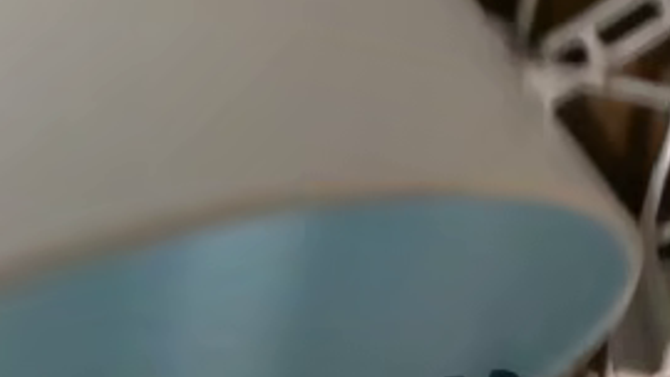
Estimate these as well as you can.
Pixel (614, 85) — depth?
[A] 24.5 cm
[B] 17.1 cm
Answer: [B] 17.1 cm
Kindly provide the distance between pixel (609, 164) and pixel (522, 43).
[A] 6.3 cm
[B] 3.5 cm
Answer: [B] 3.5 cm
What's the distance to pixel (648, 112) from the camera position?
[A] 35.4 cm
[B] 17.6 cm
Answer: [B] 17.6 cm
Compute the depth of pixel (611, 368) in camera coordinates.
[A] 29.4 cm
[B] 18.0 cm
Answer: [B] 18.0 cm
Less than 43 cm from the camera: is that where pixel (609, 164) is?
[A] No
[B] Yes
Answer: [B] Yes
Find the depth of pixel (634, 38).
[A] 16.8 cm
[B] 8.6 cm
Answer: [A] 16.8 cm
